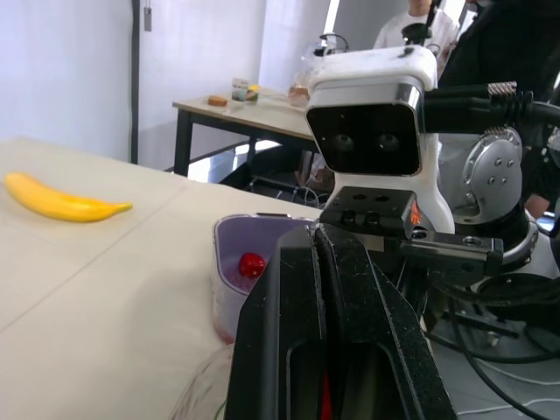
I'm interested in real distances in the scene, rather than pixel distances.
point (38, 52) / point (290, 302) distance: 41 in.
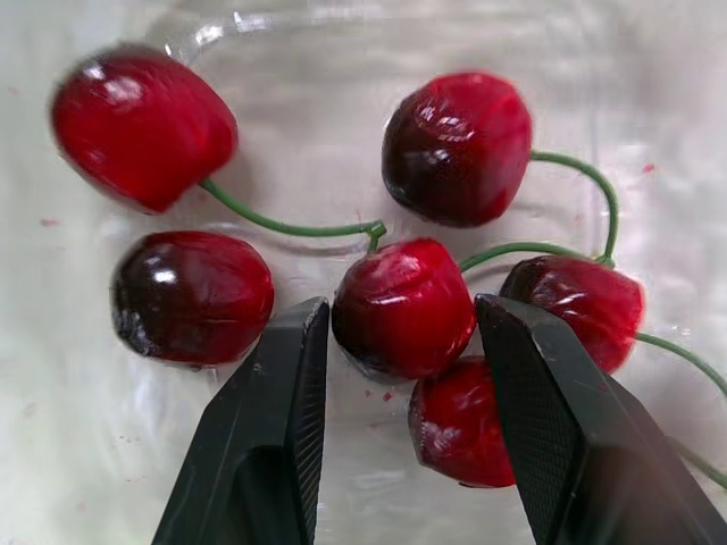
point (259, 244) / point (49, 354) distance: 2 in.
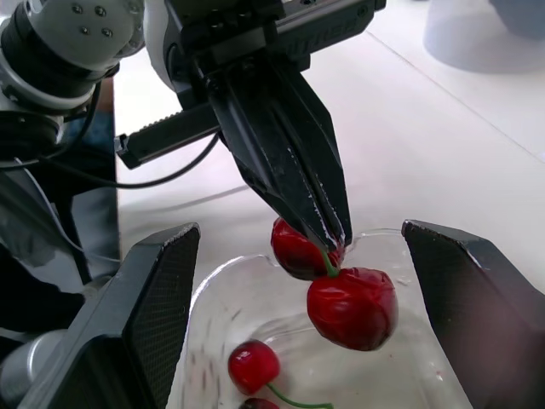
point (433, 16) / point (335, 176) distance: 21 in.
